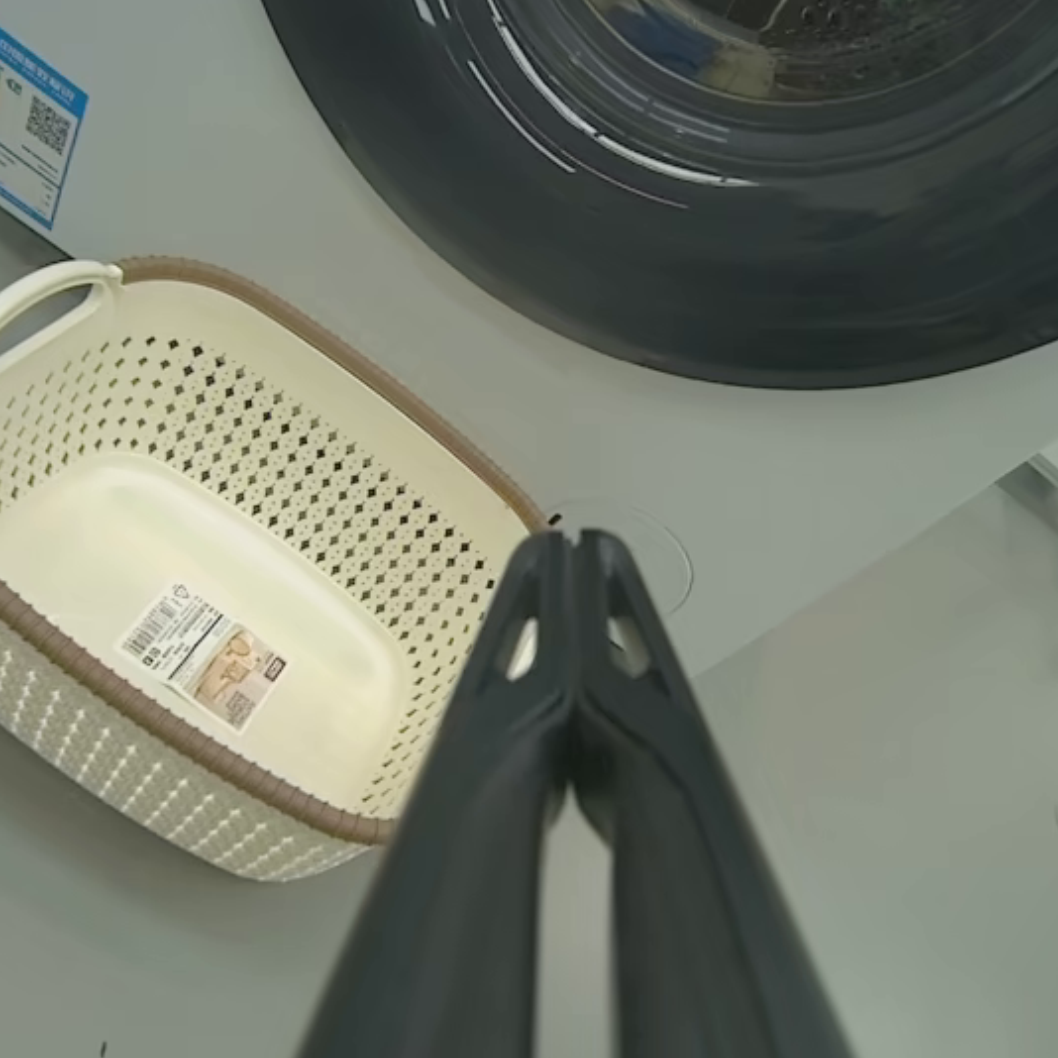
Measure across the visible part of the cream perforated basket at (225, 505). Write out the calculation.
Real size ≈ 23.7 cm
Opposite edges: (49, 760), (339, 342)
Apparent size = √((339 - 49)² + (760 - 342)²) = 509 px
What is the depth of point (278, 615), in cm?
55.1
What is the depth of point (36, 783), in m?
0.44
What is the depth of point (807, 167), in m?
0.44
